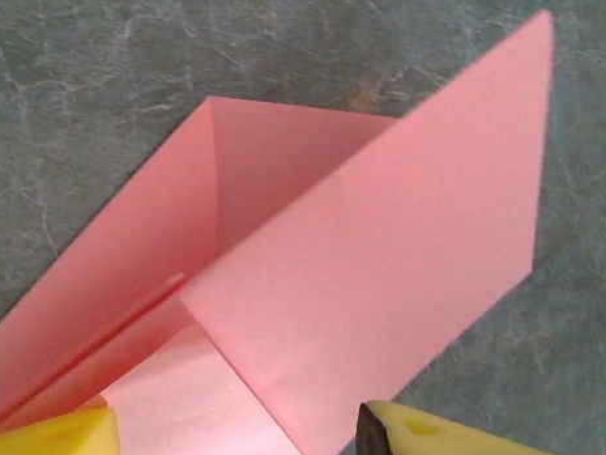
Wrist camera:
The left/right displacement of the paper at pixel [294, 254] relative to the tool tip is 1.2 cm to the right.
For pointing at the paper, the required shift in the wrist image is up.
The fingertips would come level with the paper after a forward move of 2.3 cm.
